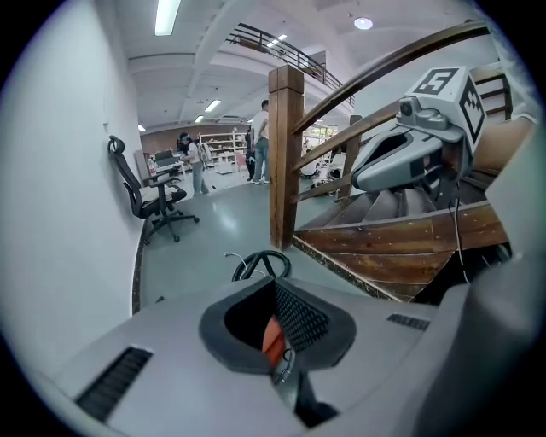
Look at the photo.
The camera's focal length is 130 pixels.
Query: From the camera, how far is the office chair at (x=156, y=202)? [centimetres]
Result: 95.3
Query: If you measured from the camera, how much farther would the surface at (x=373, y=258) be than the surface at (x=386, y=242)? [centimetres]
Result: 8.2
Query: the depth at the surface at (x=328, y=185)? [centimetres]
Result: 62.6
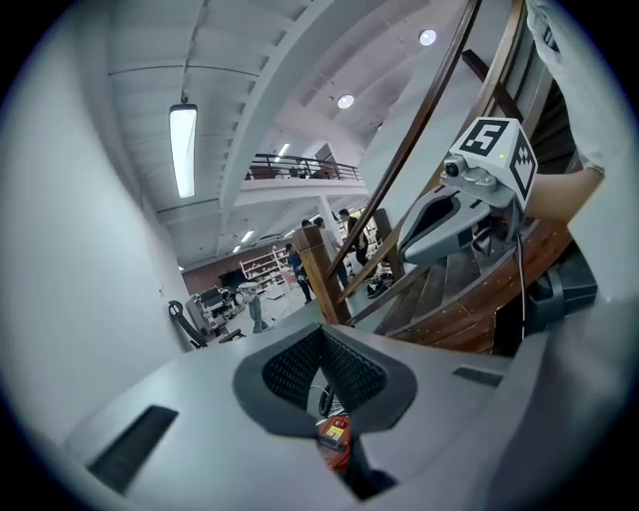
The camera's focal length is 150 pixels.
Query: From the camera, how far is the surface at (x=345, y=150)? [centimetres]
Result: 581.1
Query: If you measured from the camera, how much farther would the surface at (x=371, y=119) be than the surface at (x=309, y=251)? [centimetres]
Result: 401.0
Query: the depth at the surface at (x=376, y=179)? [centimetres]
Result: 191.5
